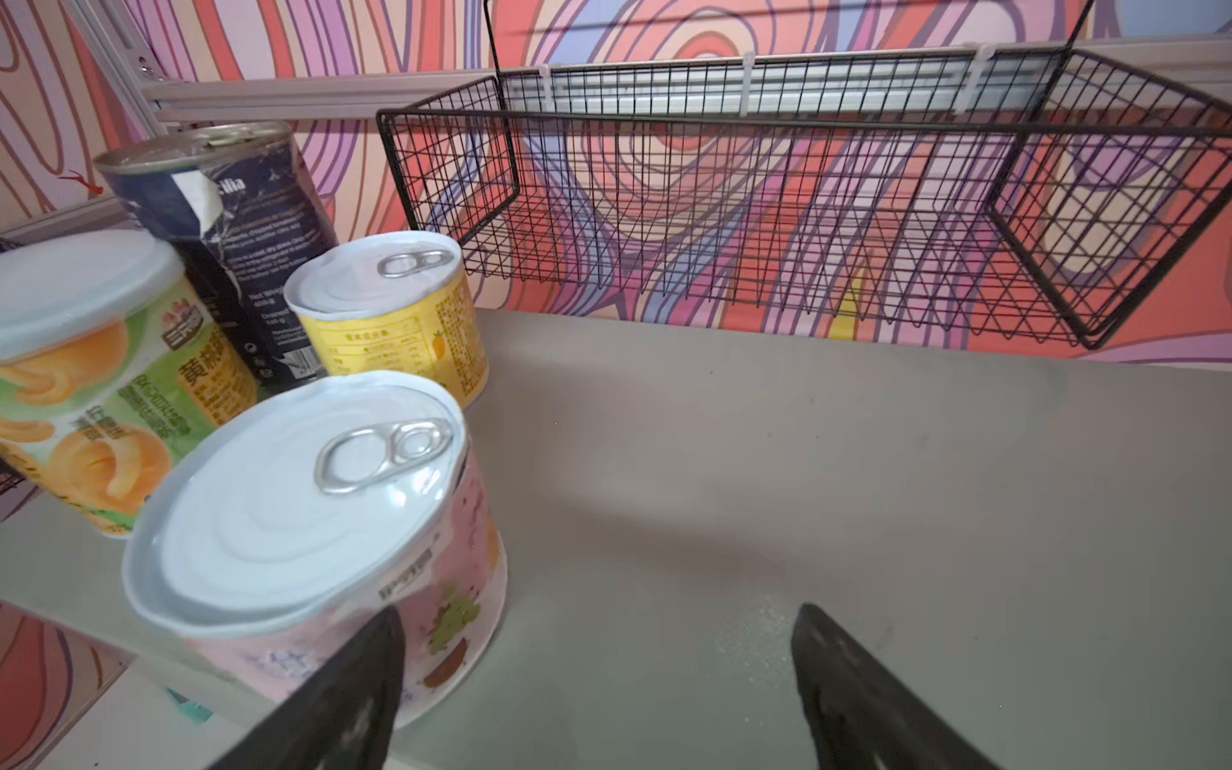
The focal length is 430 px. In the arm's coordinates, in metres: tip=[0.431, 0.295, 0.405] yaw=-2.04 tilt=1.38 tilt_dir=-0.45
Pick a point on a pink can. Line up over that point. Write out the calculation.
Pink can: at (318, 517)
Going straight down, the gripper lands at: (597, 705)
Error right in the image ≈ -0.061 m
Error up in the image ≈ 0.018 m
Image right, in the arm's axes = (cos(yaw), sin(yaw)) = (cos(-2.04), sin(-2.04)) = (-0.452, -0.892)
Image up, in the arm's axes = (-sin(yaw), cos(yaw)) = (0.892, -0.452)
Move = error right × image right + error up × image up = -0.061 × (-0.452, -0.892) + 0.018 × (0.892, -0.452) = (0.044, 0.046) m
New position = tip + move = (0.431, 0.295) + (0.044, 0.046) = (0.475, 0.341) m
Distance to move = √(0.044² + 0.046²) = 0.064 m
Lined up already (within 0.02 m)? 0.064 ≥ 0.02, so no
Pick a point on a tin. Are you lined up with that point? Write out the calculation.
Tin: at (382, 303)
Going straight down, the gripper lands at: (597, 705)
Error right in the image ≈ -0.080 m
Error up in the image ≈ 0.113 m
Image right, in the arm's axes = (cos(yaw), sin(yaw)) = (cos(-2.04), sin(-2.04)) = (-0.452, -0.892)
Image up, in the arm's axes = (-sin(yaw), cos(yaw)) = (0.892, -0.452)
Move = error right × image right + error up × image up = -0.080 × (-0.452, -0.892) + 0.113 × (0.892, -0.452) = (0.137, 0.020) m
New position = tip + move = (0.431, 0.295) + (0.137, 0.020) = (0.568, 0.315) m
Distance to move = √(0.137² + 0.020²) = 0.138 m
Lined up (within 0.02 m)? 0.138 ≥ 0.02, so no
